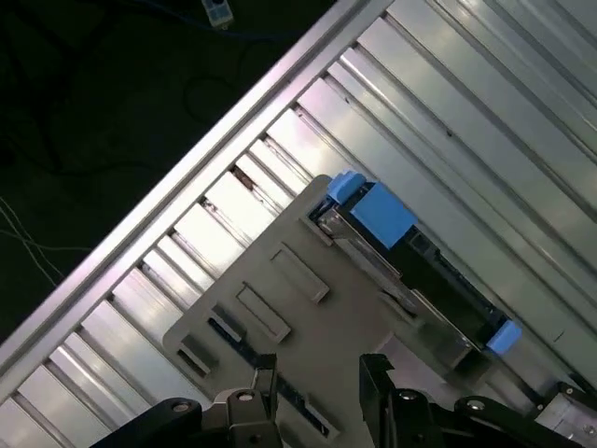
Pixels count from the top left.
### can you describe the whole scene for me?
a flat grey piece with slots and raised bits lies on a ribbed, shiny metal surface, with a black and blue part sitting on it. two dark gripper fingers reach in from the bottom. the area past the metal edge at the top left is dark, with a few thin cables showing.

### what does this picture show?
a view from above of a grey slotted piece holding a black and blue part on a ribbed metal surface, with gripper fingers in front.

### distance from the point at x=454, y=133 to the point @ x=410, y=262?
210mm

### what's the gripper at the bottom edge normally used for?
it's used to grab and hold things so they can be moved.

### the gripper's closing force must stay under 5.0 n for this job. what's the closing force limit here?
5.0 n

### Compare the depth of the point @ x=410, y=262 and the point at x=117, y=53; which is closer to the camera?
The point @ x=410, y=262

